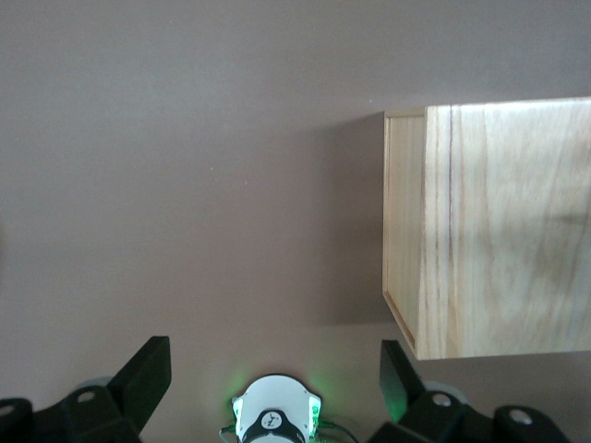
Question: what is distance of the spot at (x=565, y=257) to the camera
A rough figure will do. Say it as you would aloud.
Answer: forty-six centimetres

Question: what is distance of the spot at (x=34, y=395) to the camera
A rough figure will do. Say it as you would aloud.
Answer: seventy-seven centimetres

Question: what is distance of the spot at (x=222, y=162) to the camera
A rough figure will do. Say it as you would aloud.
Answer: sixty-four centimetres

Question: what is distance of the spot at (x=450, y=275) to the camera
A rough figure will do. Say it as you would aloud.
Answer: forty-seven centimetres

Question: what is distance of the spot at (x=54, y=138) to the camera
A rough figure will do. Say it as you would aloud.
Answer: sixty-two centimetres

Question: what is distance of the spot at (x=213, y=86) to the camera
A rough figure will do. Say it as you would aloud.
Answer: sixty centimetres

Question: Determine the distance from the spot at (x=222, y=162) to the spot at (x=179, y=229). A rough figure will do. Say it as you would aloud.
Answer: fifteen centimetres

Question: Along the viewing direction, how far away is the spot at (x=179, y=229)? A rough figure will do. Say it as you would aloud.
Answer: sixty-seven centimetres

